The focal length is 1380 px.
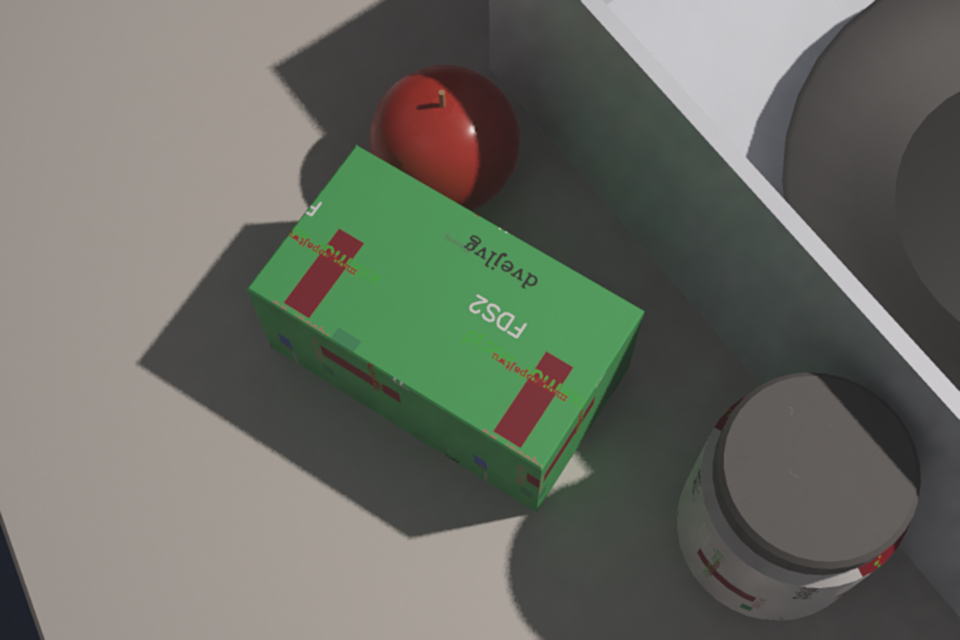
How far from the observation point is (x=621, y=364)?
0.548 metres

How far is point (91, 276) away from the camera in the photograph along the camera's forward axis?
0.599 metres

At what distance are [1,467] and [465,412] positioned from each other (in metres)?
0.203

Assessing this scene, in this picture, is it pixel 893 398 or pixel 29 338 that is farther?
pixel 29 338

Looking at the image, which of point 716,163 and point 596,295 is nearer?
point 716,163

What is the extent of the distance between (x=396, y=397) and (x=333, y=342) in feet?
0.113

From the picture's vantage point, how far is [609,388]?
0.556 m

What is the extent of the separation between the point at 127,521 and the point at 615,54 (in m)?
0.269

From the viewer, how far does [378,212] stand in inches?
21.11

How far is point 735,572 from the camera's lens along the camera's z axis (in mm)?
493

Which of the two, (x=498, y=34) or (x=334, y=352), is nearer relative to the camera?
(x=334, y=352)

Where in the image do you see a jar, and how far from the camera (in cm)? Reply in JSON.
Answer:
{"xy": [798, 496], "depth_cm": 46.4}

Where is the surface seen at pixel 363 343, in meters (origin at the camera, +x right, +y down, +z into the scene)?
(-0.044, 0.009, 0.516)

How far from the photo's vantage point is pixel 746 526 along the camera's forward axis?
46.1 cm

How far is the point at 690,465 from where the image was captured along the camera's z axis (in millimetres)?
566

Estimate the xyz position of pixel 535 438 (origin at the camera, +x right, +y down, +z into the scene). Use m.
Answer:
(0.020, 0.043, 0.502)

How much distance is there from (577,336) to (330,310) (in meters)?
0.094

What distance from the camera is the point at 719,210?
511 millimetres
